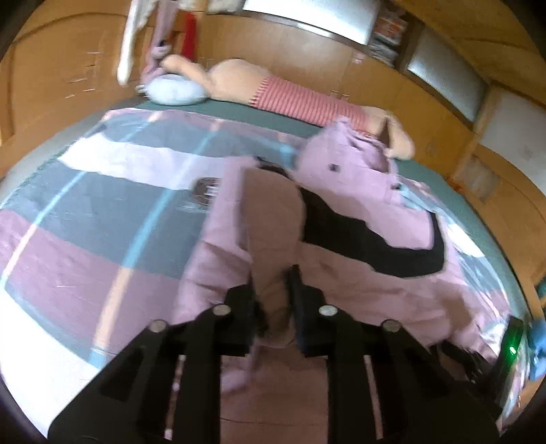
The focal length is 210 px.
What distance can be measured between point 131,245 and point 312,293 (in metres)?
0.228

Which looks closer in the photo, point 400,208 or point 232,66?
point 400,208

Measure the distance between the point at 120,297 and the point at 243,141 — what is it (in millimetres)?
450

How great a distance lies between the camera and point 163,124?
48.2 cm

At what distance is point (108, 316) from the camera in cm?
14.4

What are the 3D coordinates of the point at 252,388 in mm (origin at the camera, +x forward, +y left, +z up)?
(119, 16, -128)

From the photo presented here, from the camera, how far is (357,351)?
0.054 metres

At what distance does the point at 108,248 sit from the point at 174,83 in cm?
67.6

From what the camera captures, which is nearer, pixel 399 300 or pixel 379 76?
pixel 399 300

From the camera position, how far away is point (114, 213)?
9.31 inches

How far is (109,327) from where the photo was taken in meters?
0.137

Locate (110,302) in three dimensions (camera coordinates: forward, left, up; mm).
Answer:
(156, 168, -87)

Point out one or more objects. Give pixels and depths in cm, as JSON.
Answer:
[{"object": "large pink jacket", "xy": [358, 283], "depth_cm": 18.6}, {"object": "pale blue cushion", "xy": [174, 91], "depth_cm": 58.8}]

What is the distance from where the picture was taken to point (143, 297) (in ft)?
0.576

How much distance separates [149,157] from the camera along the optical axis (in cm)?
35.6

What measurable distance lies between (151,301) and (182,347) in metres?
0.148

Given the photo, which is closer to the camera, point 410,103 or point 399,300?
point 399,300

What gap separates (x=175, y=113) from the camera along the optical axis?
1.794ft
